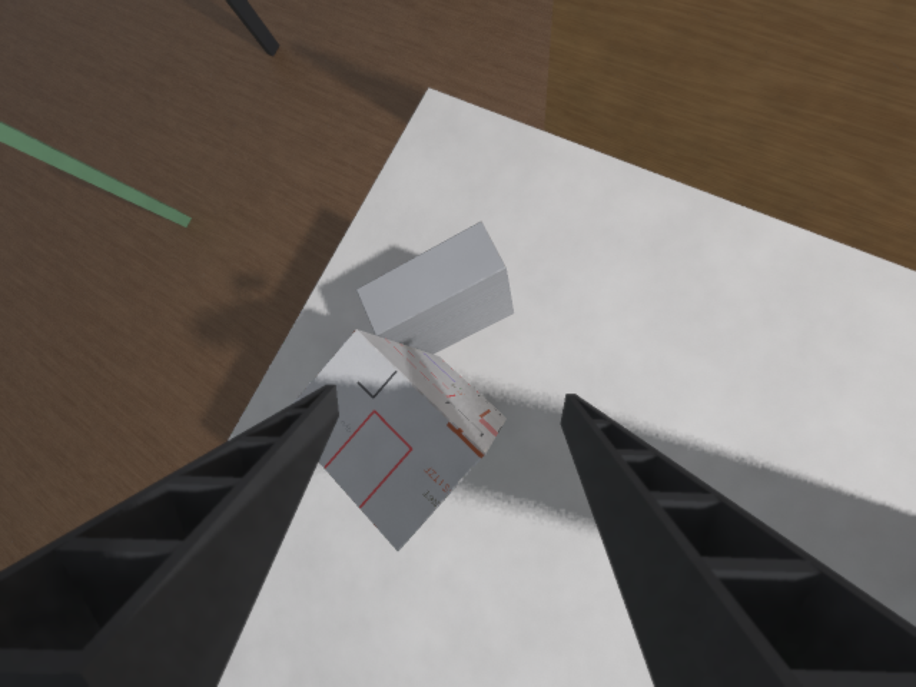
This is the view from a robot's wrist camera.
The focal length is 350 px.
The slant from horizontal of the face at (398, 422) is 0 deg.
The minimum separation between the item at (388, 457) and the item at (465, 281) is 0.005 metres.
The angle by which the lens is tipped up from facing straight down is 13 deg.
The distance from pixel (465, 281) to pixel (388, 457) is 0.102 metres.
